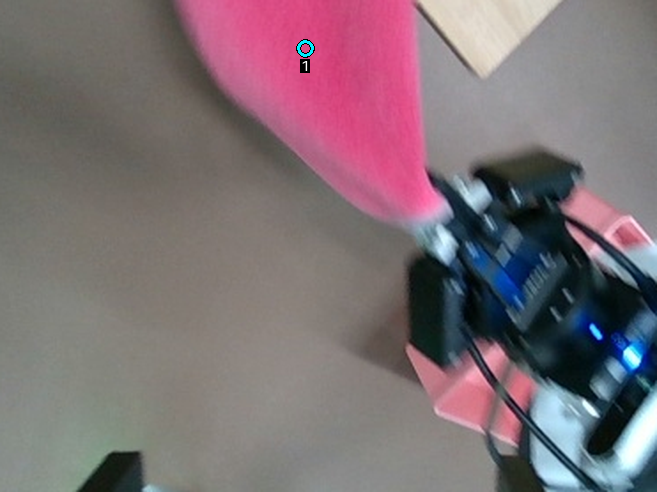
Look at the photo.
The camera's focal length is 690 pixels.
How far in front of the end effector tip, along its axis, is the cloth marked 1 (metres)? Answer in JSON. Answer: {"value_m": 0.209}
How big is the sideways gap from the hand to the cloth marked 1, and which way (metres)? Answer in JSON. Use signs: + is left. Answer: {"left_m": 0.021}
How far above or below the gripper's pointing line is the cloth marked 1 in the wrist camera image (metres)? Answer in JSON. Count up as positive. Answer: {"up_m": 0.133}
